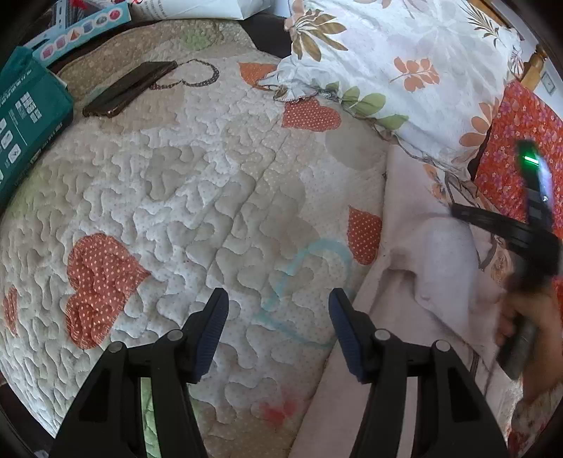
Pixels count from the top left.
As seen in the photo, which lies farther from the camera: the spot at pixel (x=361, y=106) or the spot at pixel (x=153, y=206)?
The spot at pixel (x=361, y=106)
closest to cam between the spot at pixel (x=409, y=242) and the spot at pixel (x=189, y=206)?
The spot at pixel (x=189, y=206)
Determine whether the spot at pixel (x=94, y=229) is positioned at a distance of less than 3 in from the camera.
No
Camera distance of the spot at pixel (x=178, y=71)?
~9.4 in
